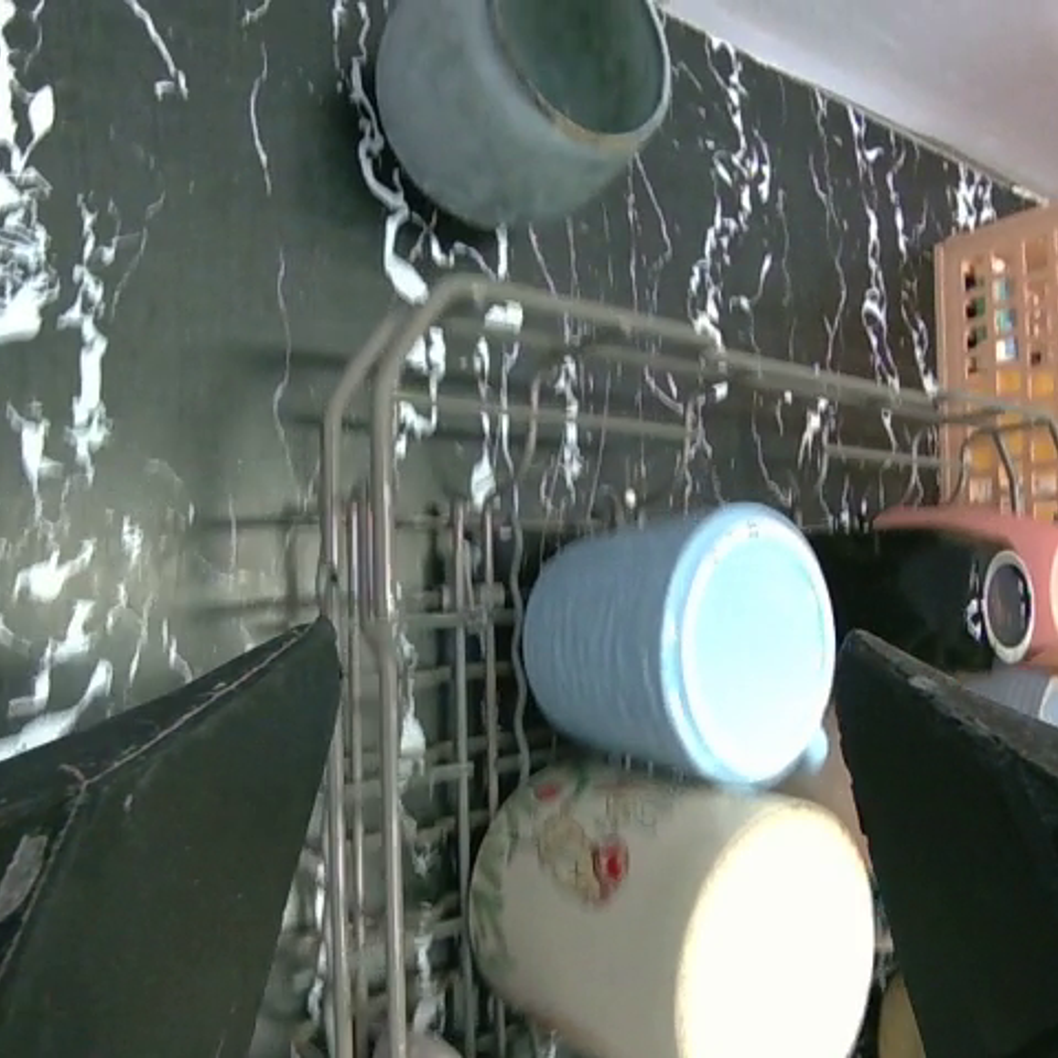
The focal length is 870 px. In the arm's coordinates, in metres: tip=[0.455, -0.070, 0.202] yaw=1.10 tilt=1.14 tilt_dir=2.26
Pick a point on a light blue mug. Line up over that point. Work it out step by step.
Light blue mug: pixel (679, 644)
Going straight down, the gripper lands at: (233, 638)
Offset right in the image ≈ 0.111 m
Offset up in the image ≈ -0.002 m
Image right, in the arm's axes = (cos(yaw), sin(yaw)) = (cos(1.10), sin(1.10)) = (0.454, 0.891)
Image up, in the arm's axes = (-sin(yaw), cos(yaw)) = (-0.891, 0.454)
Move = offset right × image right + offset up × image up = 0.111 × (0.454, 0.891) + (-0.002) × (-0.891, 0.454) = (0.052, 0.098) m
Goal = tip + move = (0.455, -0.070) + (0.052, 0.098) = (0.507, 0.028) m
Distance to move = √(0.052² + 0.098²) = 0.111 m
Lined up already (within 0.02 m)? 0.111 ≥ 0.02, so no
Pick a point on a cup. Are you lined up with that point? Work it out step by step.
Cup: pixel (664, 920)
Going straight down, the gripper lands at: (233, 638)
Offset right in the image ≈ 0.091 m
Offset up in the image ≈ -0.082 m
Image right, in the arm's axes = (cos(yaw), sin(yaw)) = (cos(1.10), sin(1.10)) = (0.454, 0.891)
Image up, in the arm's axes = (-sin(yaw), cos(yaw)) = (-0.891, 0.454)
Move = offset right × image right + offset up × image up = 0.091 × (0.454, 0.891) + (-0.082) × (-0.891, 0.454) = (0.114, 0.044) m
Goal = tip + move = (0.455, -0.070) + (0.114, 0.044) = (0.569, -0.026) m
Distance to move = √(0.114² + 0.044²) = 0.122 m
Lined up (within 0.02 m)? 0.122 ≥ 0.02, so no
